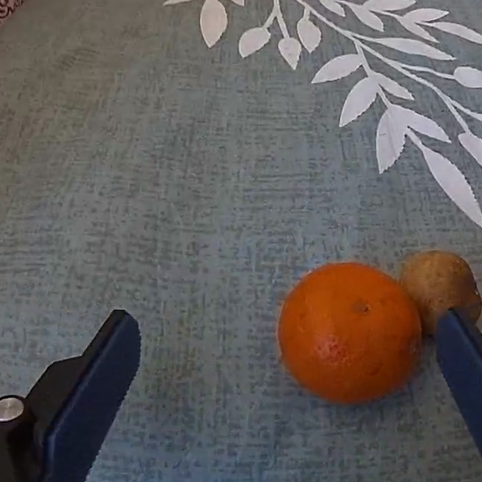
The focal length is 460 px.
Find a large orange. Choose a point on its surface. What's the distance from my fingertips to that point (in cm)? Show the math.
Where the fingertips would meet: pixel (285, 311), depth: about 13.1 cm
Large orange: pixel (348, 333), depth: about 10.8 cm
Forward = object depth - fingertip depth = 10.8 - 13.1 = -2.3 cm
Right of the fingertips: about 1.5 cm
Down from the fingertips: about 0.0 cm
Total distance = sqrt(forward^2 + right^2 + down^2) = sqrt((-2.3)^2 + 1.5^2 + 0.0^2) = 2.7 cm
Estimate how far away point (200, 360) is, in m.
0.130
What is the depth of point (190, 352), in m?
0.131
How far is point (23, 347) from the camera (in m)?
0.124
